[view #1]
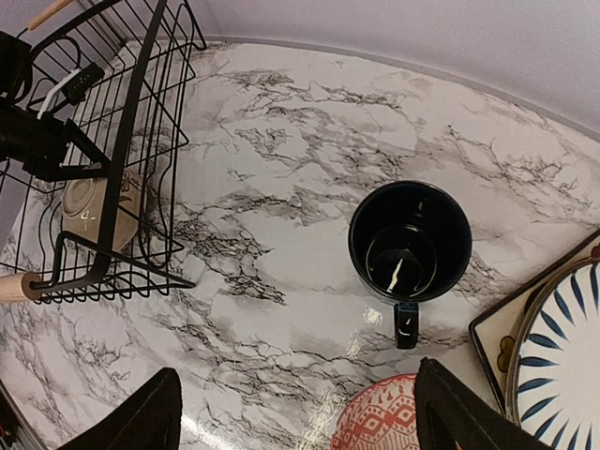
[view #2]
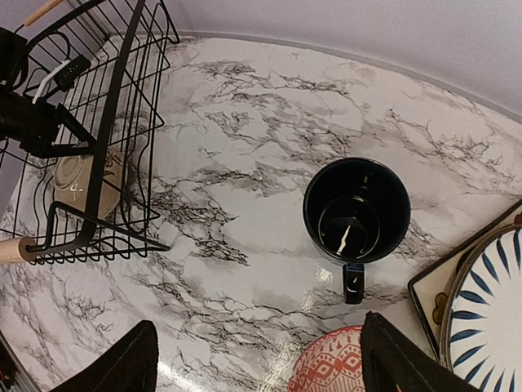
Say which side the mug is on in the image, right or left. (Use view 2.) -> right
